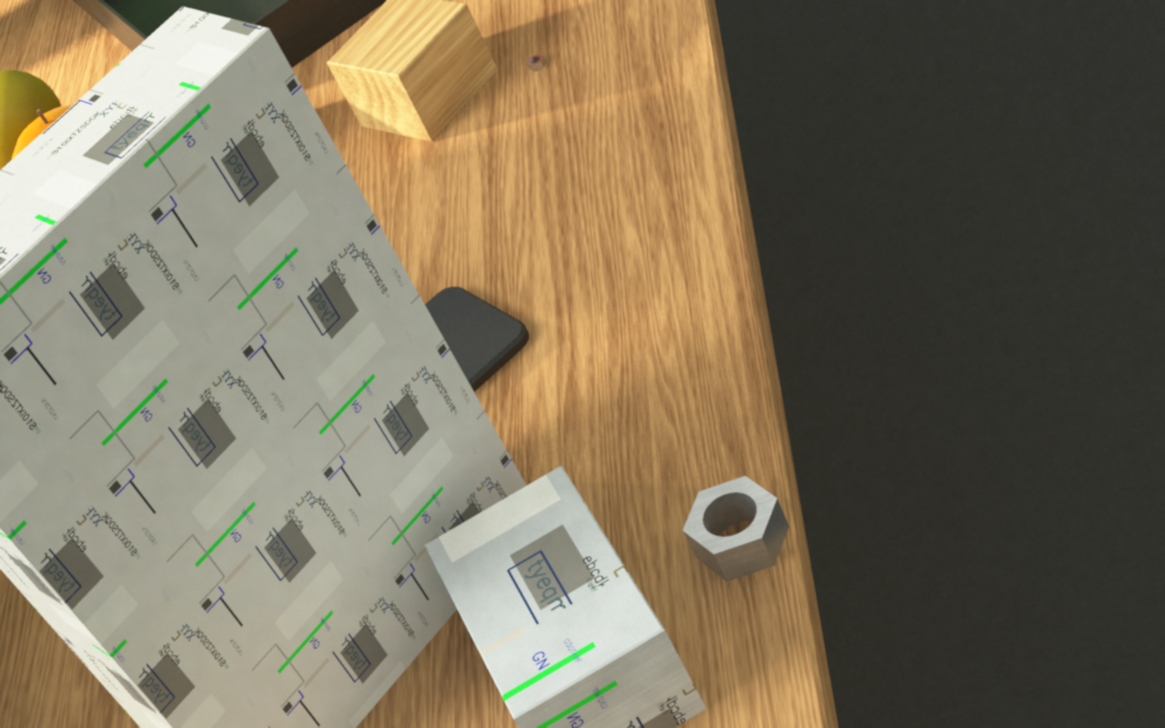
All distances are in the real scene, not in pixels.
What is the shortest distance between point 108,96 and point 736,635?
1.133 feet

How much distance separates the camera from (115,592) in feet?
2.505

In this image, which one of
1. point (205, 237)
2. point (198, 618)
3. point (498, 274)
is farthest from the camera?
point (498, 274)

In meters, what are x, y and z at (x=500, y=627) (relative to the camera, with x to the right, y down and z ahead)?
(-0.034, 0.110, 0.817)

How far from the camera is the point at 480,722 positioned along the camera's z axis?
0.862 metres

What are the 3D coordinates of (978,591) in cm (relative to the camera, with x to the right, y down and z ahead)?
(33.2, 19.1, 164.0)

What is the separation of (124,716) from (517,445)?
23.0 centimetres

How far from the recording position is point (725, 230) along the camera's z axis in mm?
1034

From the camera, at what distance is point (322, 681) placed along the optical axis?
861 mm

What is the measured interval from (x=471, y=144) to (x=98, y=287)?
0.474 m

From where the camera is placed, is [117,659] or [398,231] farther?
[398,231]

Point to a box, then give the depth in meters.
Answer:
[562, 615], 0.810 meters

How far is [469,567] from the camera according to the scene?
84.7 centimetres

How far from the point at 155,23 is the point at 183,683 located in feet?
2.366

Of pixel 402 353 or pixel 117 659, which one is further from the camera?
pixel 402 353

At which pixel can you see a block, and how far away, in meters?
(413, 66), 1.157 meters

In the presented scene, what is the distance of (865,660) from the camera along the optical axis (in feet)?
5.356

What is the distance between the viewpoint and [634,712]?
80.8 cm

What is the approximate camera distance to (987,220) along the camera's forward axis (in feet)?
6.380
